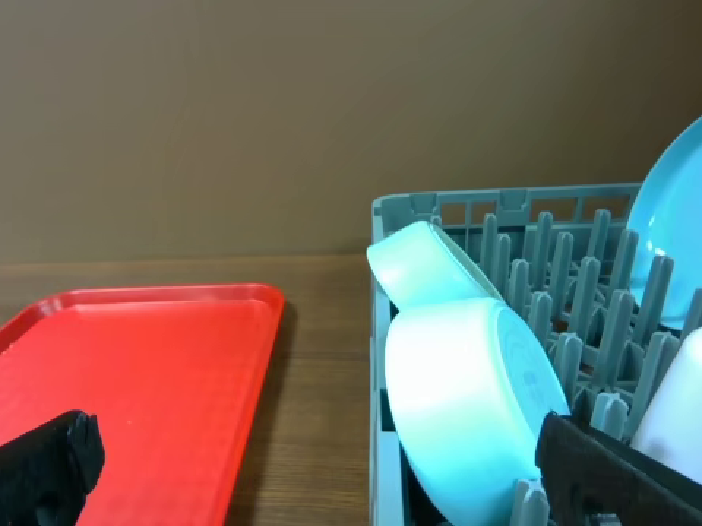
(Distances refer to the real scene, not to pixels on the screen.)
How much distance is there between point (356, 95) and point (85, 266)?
0.445 m

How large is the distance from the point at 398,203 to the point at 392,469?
14.05 inches

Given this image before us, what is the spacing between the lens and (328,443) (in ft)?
1.115

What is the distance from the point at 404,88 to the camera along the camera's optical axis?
0.555 metres

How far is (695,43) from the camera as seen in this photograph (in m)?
0.528

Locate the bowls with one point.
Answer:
[471,396]

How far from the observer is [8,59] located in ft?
1.794

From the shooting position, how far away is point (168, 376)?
417 mm

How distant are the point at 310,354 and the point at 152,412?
0.472ft

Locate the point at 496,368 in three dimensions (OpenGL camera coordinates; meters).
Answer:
(0.063, -0.046, -0.211)

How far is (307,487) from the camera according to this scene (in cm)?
30.7

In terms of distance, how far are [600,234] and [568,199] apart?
0.049 metres

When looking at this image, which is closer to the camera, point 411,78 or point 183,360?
point 183,360

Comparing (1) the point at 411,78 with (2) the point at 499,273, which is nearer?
(2) the point at 499,273

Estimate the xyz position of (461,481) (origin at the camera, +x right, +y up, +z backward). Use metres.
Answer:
(0.046, -0.092, -0.202)

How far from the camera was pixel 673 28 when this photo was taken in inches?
20.56

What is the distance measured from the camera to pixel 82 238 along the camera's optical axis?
25.51 inches

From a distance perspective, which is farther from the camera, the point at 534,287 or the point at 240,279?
the point at 240,279
